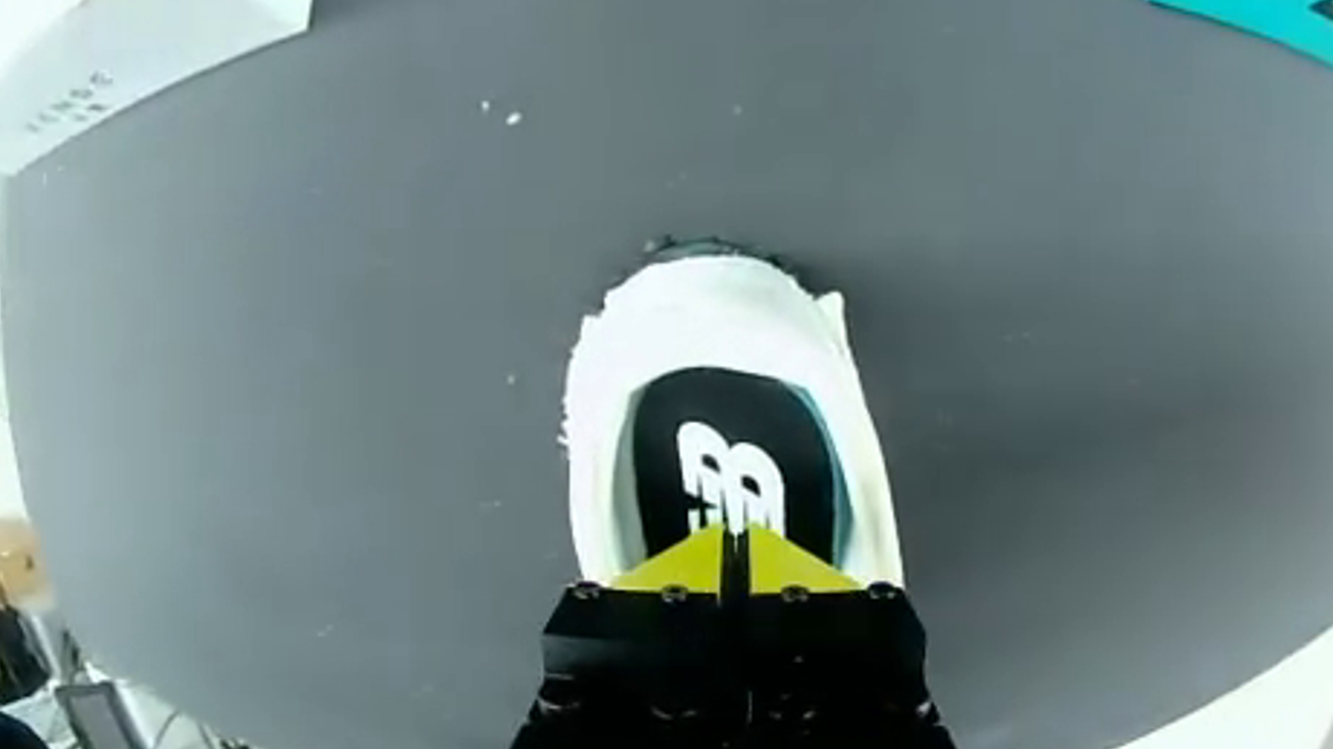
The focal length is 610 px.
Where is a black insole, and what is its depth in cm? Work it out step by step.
Position in the image: (718, 423)
Endpoints: (633, 456), (838, 469)
Span in the image = √((838 - 633)² + (469 - 456)²) = 205 px
Physical span ≈ 4.9 cm
Depth = focal length × physical span / span in the image = 610 × 4.9 / 205 = 14.6 cm
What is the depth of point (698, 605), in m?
0.08
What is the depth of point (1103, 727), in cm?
23.4
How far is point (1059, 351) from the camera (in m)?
0.23
